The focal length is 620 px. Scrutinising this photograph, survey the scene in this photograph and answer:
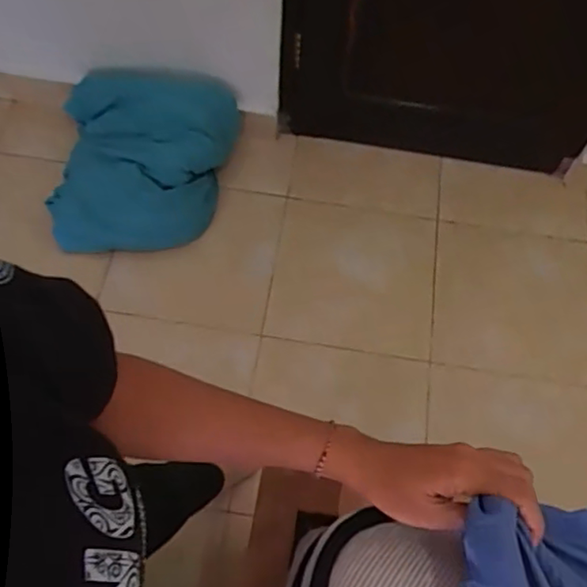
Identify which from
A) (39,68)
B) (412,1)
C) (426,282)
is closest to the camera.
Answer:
(412,1)

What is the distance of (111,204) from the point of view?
57.41 inches

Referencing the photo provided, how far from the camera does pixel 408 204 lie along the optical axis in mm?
1508

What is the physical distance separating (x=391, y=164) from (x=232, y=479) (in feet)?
2.759

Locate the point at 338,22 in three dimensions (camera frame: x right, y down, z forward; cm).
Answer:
(9.6, -58.3, 132.5)

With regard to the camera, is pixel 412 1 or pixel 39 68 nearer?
pixel 412 1

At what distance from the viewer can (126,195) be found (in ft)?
4.752

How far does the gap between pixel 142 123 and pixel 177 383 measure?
3.917 feet

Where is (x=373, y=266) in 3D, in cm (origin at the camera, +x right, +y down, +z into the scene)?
(19.5, -6.7, 151.3)

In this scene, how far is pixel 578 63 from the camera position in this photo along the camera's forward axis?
4.626 feet

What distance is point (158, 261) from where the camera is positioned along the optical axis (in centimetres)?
144.9

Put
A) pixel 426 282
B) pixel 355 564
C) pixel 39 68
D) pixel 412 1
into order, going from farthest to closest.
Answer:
pixel 39 68
pixel 426 282
pixel 412 1
pixel 355 564

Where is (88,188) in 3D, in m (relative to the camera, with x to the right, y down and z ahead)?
(-0.493, -0.252, 1.480)

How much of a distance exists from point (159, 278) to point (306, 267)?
0.362m

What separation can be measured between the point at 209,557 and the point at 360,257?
29.78 inches

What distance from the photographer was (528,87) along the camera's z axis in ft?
4.759

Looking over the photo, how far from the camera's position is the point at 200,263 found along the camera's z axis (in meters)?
1.492

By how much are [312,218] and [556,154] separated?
0.636 m

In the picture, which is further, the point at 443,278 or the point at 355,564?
the point at 443,278

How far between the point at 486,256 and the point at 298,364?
20.96 inches

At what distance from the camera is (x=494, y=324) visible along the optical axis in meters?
1.427

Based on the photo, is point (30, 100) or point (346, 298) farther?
point (30, 100)

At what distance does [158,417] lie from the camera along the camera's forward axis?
0.465 meters
